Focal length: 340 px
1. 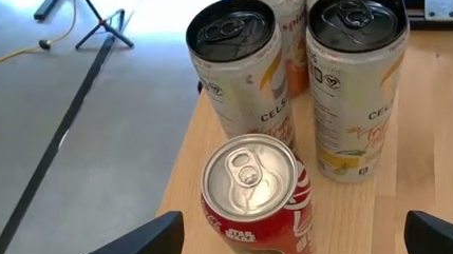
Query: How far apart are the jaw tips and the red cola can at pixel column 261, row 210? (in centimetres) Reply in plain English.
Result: Looks like 6.8cm.
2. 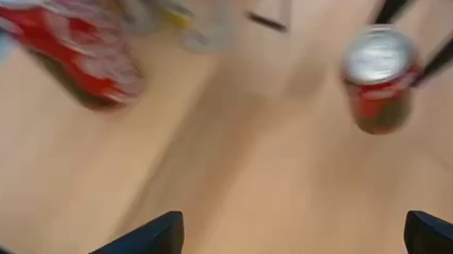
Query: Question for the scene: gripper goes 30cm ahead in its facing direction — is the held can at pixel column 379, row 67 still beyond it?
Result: Nope
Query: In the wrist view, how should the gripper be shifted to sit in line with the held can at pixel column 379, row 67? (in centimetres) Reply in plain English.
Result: Correction is 8.7cm right and 3.6cm up.
